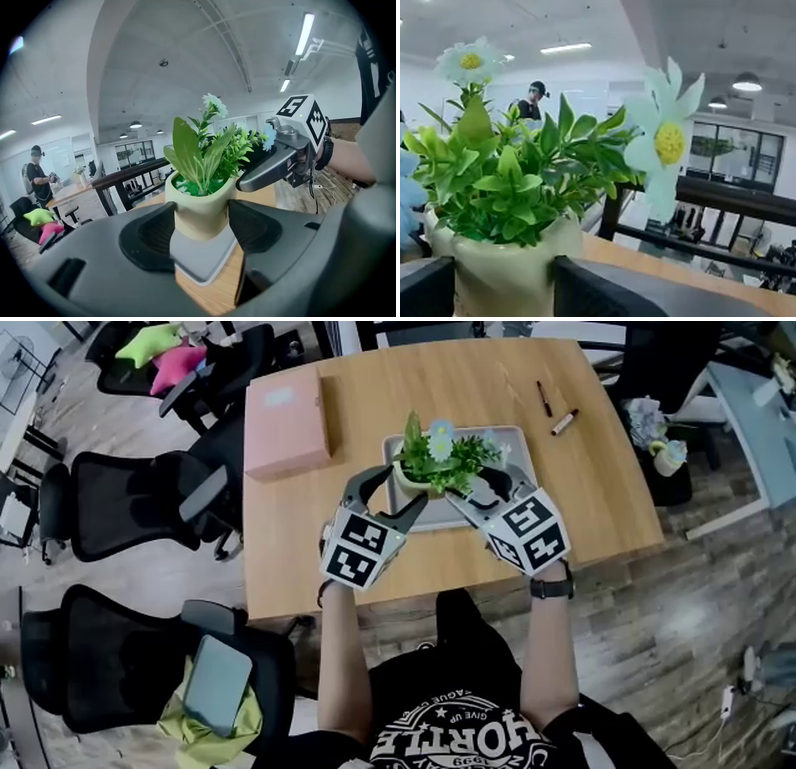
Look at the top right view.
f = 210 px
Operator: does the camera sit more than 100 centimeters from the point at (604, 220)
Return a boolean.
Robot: false
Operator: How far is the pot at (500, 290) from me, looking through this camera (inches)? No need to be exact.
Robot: 4 inches
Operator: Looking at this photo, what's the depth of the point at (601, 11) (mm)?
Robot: 4065 millimeters
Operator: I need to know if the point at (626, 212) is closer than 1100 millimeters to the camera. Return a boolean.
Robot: false
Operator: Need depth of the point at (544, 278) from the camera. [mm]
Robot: 103 millimeters
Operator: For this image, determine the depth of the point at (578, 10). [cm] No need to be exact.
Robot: 400 centimeters
